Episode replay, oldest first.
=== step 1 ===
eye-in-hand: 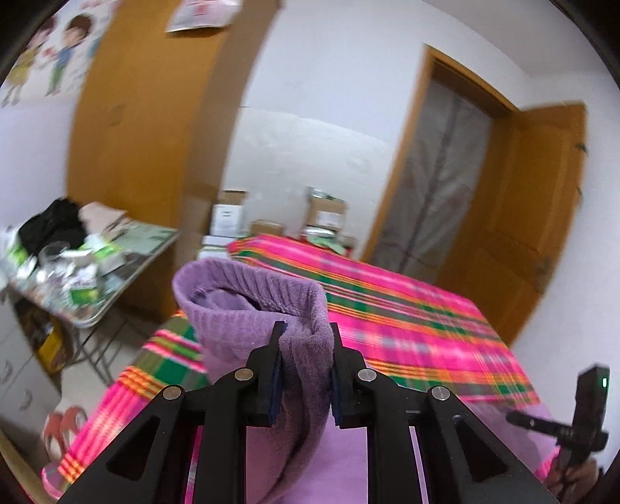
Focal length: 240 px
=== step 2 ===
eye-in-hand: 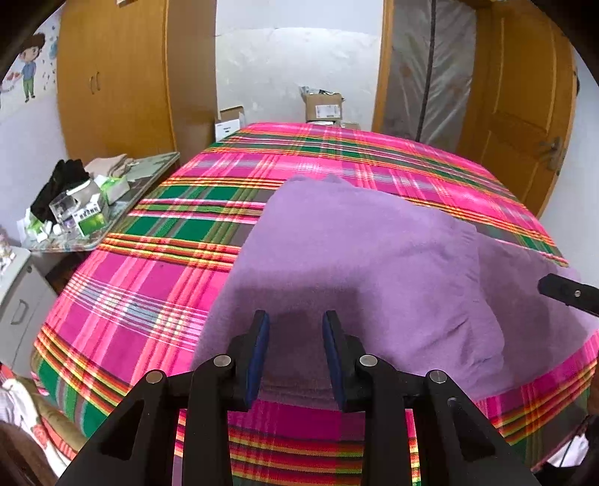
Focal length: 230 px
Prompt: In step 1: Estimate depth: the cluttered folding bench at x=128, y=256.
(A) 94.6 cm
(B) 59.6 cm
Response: (B)

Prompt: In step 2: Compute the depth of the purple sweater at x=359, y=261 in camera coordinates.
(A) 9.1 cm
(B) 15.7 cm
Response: (B)

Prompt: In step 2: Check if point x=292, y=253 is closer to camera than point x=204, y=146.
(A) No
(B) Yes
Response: (B)

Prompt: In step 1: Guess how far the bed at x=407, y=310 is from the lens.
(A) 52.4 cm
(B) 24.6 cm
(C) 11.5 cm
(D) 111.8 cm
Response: (A)

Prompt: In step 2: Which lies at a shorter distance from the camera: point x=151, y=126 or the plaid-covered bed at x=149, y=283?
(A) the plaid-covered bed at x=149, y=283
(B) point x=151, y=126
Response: (A)

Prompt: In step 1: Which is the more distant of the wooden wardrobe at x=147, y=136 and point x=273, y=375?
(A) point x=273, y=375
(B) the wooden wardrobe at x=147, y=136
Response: (B)

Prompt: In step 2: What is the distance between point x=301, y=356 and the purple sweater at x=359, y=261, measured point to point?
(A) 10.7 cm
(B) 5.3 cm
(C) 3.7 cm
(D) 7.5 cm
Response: (D)

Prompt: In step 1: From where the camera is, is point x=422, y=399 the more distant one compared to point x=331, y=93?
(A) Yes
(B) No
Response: (B)

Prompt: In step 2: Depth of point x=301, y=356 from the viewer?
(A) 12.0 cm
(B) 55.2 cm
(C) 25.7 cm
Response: (A)

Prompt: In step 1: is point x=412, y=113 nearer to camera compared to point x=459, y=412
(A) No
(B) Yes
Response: (A)

